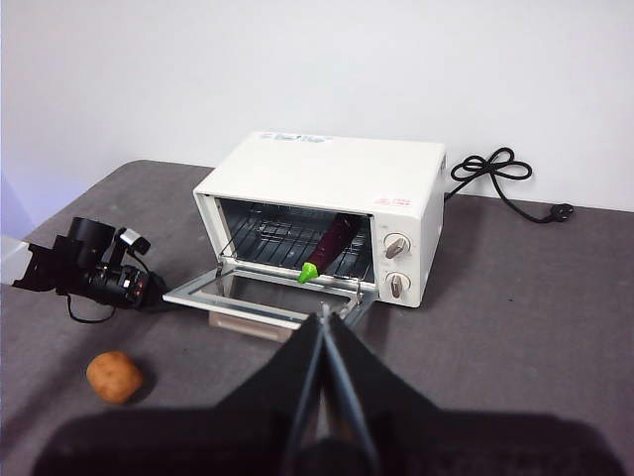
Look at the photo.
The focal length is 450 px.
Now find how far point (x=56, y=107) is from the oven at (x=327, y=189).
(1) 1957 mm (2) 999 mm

(2) 999 mm

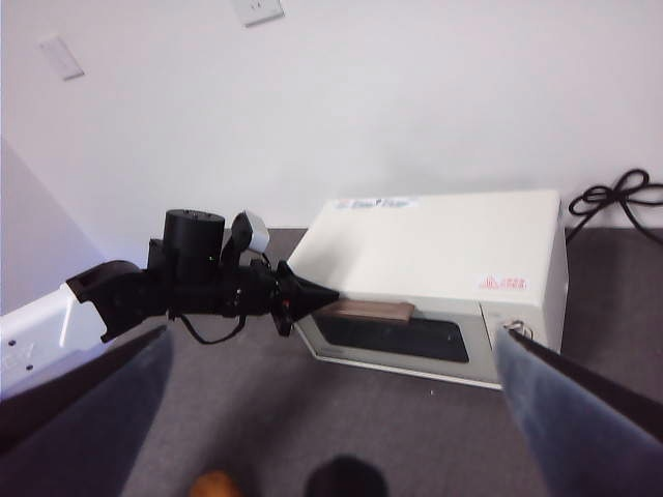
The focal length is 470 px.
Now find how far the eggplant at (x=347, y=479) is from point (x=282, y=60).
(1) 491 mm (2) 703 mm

(2) 703 mm

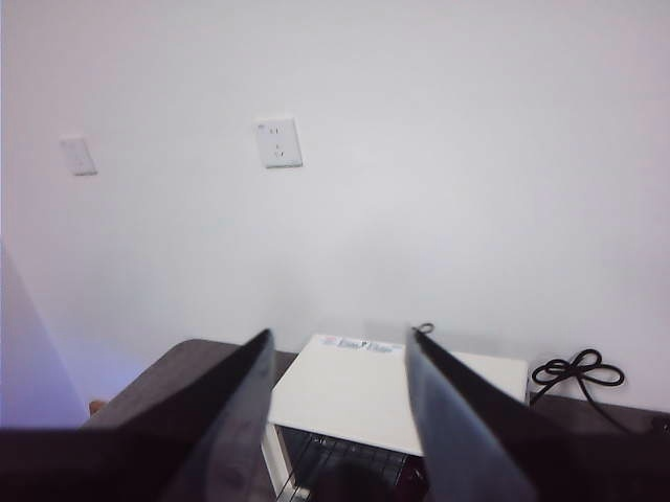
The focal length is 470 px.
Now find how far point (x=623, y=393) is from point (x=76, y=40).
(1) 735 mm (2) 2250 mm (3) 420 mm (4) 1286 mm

(4) 1286 mm

